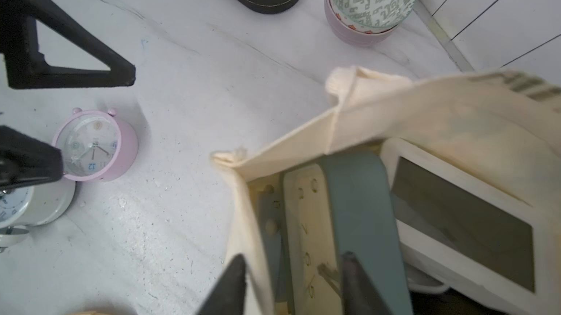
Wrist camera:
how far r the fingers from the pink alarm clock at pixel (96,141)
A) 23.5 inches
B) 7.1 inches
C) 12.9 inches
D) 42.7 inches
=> C) 12.9 inches
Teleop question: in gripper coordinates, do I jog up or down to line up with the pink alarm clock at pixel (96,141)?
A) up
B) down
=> B) down
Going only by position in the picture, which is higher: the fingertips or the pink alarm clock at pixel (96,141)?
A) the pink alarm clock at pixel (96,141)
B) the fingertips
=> A) the pink alarm clock at pixel (96,141)
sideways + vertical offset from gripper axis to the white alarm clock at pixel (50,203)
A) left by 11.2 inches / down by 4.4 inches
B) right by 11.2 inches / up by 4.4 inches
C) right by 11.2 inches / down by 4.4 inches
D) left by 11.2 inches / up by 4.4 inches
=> A) left by 11.2 inches / down by 4.4 inches
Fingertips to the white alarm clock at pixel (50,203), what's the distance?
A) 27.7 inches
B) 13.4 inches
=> B) 13.4 inches
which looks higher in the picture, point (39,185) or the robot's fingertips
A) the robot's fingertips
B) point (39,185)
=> B) point (39,185)
